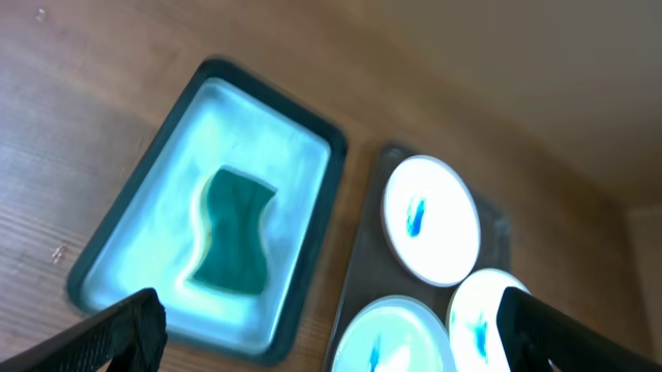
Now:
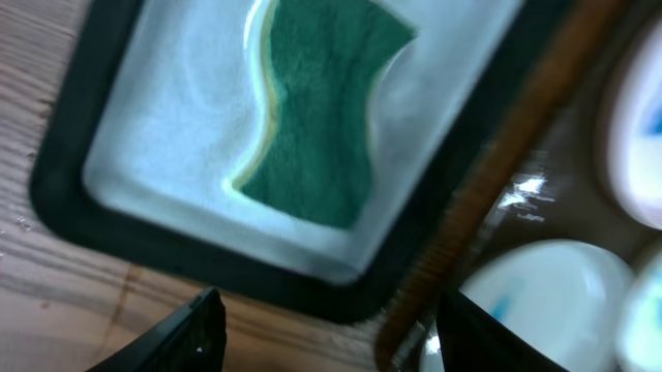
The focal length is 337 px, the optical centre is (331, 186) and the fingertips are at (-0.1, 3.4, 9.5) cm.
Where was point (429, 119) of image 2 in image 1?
[293, 236]
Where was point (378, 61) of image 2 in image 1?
[260, 206]
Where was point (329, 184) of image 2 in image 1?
[244, 269]
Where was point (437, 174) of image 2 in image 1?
[303, 265]
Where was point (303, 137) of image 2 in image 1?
[227, 243]
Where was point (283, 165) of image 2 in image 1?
[217, 259]
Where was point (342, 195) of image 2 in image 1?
[252, 274]
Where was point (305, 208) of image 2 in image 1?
[232, 281]
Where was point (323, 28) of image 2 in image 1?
[233, 192]
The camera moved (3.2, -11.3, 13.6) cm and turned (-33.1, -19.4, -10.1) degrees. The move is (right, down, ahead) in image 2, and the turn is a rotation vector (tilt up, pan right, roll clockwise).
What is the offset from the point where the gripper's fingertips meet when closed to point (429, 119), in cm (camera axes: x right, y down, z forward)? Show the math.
Same point in image 1: (293, 236)
Lens distortion: small
Corrected for the turn = (293, 236) rotated by (33.1, 19.4, 10.1) degrees = (423, 32)
Disparity in y = 32 − 119 = -87 px
Pixels from centre = 32 − 186 = -154 px
Depth = (focal length × move down − pixels from centre × move ahead) ÷ disparity = (337 × (-11.3) − (-154) × 13.6) ÷ (-87) = (-3808.1 − (-2094.4)) ÷ (-87) = -1713.7 ÷ (-87) = 19.7 cm
Right of the camera = (x − centre x) × depth ÷ focal length = (429 − 331) × 19.7 ÷ 337 = 5.7 cm
Down from the camera = (y − centre y) × depth ÷ focal length = (119 − 186) × 19.7 ÷ 337 = -3.9 cm
From the fingertips = (right, down, depth) − fingertips = (5.7, -3.9, 19.7) − (-0.1, 3.4, 9.5) = (5.8, -7.3, 10.2) cm
Is that point where the fingertips would close? no
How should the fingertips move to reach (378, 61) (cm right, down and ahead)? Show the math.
Same point in image 1: (260, 206)
Lens distortion: small
Corrected for the turn = (260, 206) rotated by (33.1, 19.4, 10.1) degrees = (393, -10)
Disparity in y = -10 − 61 = -71 px
Pixels from centre = -10 − 186 = -196 px
Depth = (focal length × move down − pixels from centre × move ahead) ÷ disparity = (337 × (-11.3) − (-196) × 13.6) ÷ (-71) = (-3808.1 − (-2665.6)) ÷ (-71) = -1142.5 ÷ (-71) = 16.1 cm
Right of the camera = (x − centre x) × depth ÷ focal length = (378 − 331) × 16.1 ÷ 337 = 2.2 cm
Down from the camera = (y − centre y) × depth ÷ focal length = (61 − 186) × 16.1 ÷ 337 = -6.0 cm
From the fingertips = (right, down, depth) − fingertips = (2.2, -6.0, 16.1) − (-0.1, 3.4, 9.5) = (2.3, -9.4, 6.6) cm
Is that point where the fingertips would close? no
